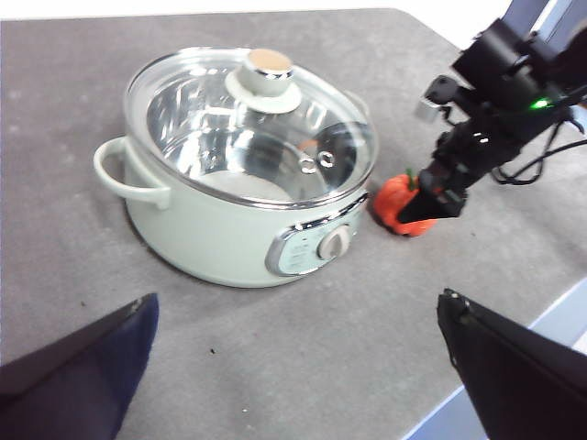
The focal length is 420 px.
> is the lid on the right or left of the robot hand in this shot?
left
> Which way do you shift the gripper sideways to narrow the gap between it and the pot @ x=248, y=156?
left
> Does moving the gripper forward 200 mm result in the fingertips stopping short of the lid?
yes
